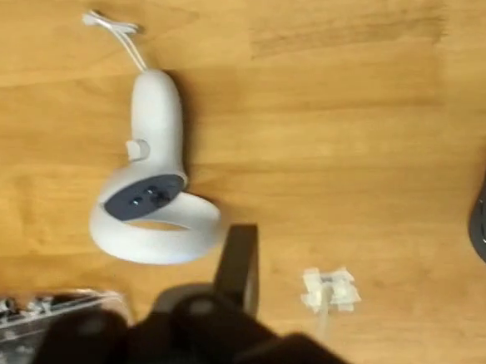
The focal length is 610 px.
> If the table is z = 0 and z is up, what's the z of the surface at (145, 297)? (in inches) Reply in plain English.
Its height is 0.0 inches.
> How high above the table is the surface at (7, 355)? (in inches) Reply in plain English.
Its height is 0.7 inches.
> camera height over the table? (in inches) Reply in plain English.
The camera is at 16.7 inches.
